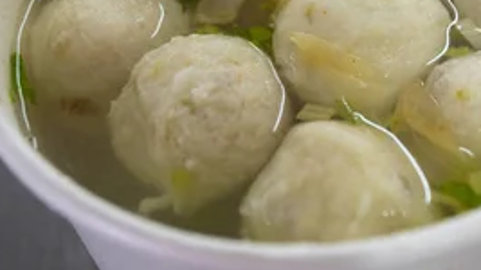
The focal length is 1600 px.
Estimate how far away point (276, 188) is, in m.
0.274
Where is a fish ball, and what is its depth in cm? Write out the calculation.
Pixel: (335, 188)
Edges: (245, 197), (424, 179)
Apparent size = sqrt((424 - 245)^2 + (197 - 179)^2) = 180 px
Physical size ≈ 3.0 cm
Depth = focal length * physical size / apparent size = 1600 * 3.0 / 180 = 26.7 cm
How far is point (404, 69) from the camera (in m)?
0.303
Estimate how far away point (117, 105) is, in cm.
30.0
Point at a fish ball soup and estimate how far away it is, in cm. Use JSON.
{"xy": [325, 36], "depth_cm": 30.4}
